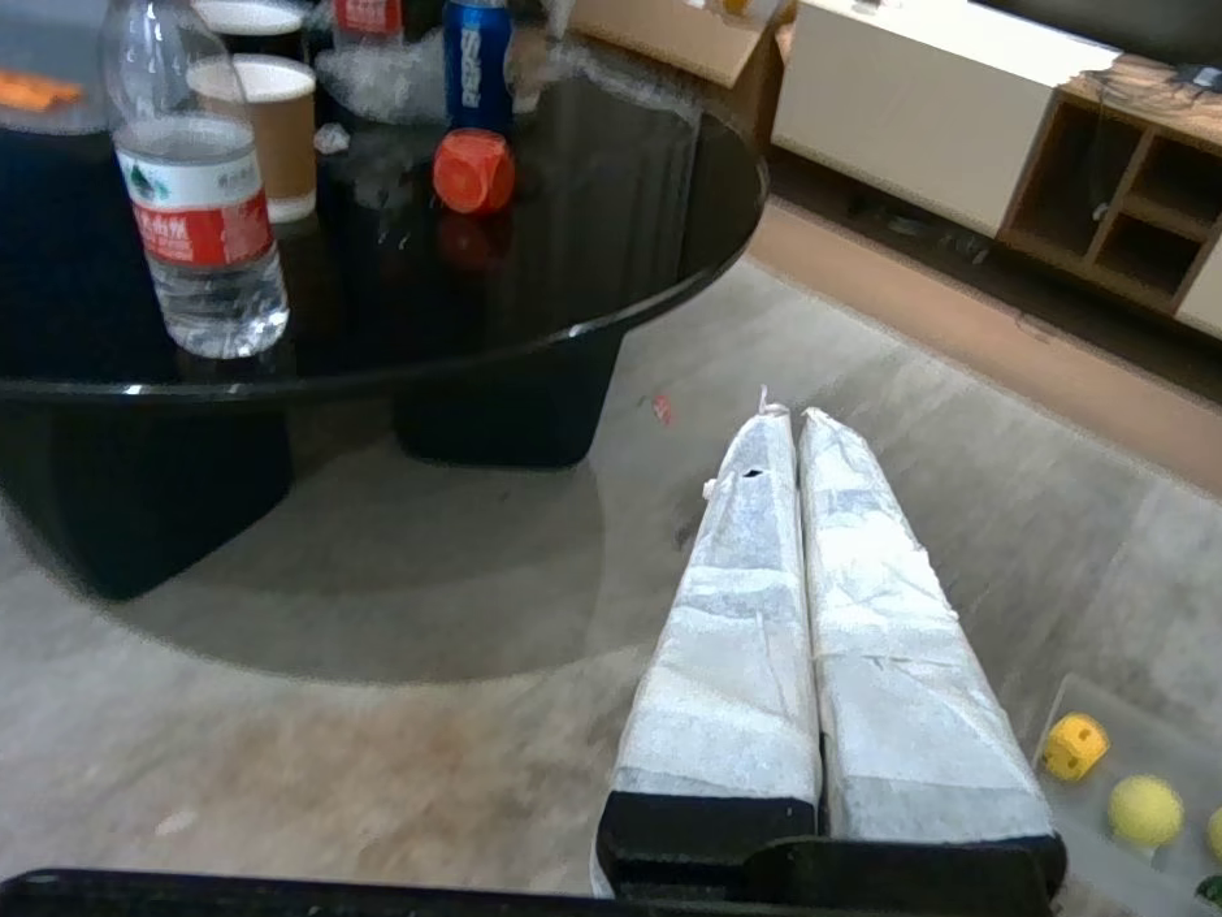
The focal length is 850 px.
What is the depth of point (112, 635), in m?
0.841
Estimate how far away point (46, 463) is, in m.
0.704
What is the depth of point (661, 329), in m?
1.447
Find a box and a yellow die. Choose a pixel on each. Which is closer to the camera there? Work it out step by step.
Box: at (720, 50), depth ≈ 202.8 cm
Yellow die: at (1079, 743), depth ≈ 87.4 cm
Compare the depths: 87.4 < 202.8
Answer: yellow die
